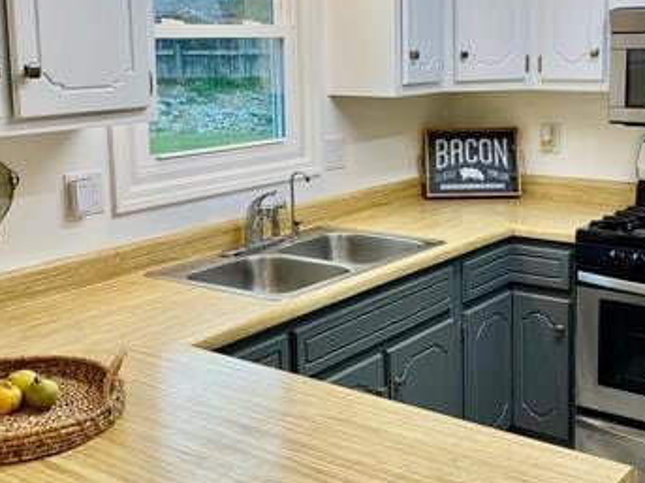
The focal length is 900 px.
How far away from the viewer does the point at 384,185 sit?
139 inches

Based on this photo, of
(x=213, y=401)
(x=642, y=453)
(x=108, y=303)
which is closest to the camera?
(x=213, y=401)

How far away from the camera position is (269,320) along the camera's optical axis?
86.0 inches

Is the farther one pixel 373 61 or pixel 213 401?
pixel 373 61

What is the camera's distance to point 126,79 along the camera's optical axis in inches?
85.3

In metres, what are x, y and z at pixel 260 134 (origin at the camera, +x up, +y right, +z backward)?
(0.38, -0.22, -3.15)

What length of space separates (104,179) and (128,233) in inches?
7.4

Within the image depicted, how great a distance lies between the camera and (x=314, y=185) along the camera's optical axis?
10.7ft

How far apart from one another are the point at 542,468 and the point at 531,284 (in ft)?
5.94

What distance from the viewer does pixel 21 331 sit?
2137mm

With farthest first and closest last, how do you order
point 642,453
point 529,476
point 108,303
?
point 642,453, point 108,303, point 529,476

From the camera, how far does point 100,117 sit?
215 cm

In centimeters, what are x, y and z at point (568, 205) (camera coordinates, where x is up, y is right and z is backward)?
(14, 99, -354)

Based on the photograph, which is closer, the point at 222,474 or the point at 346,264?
the point at 222,474

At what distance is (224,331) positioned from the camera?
2.08m

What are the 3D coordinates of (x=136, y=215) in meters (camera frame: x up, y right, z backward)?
(0.08, -0.54, -2.67)

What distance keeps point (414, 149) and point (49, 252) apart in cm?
174

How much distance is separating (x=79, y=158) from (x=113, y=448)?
1.18 metres

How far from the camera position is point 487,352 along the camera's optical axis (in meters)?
3.12

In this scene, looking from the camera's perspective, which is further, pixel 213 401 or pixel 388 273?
pixel 388 273

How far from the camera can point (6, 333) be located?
2130mm

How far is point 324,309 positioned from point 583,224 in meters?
1.23

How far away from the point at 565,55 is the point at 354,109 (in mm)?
819
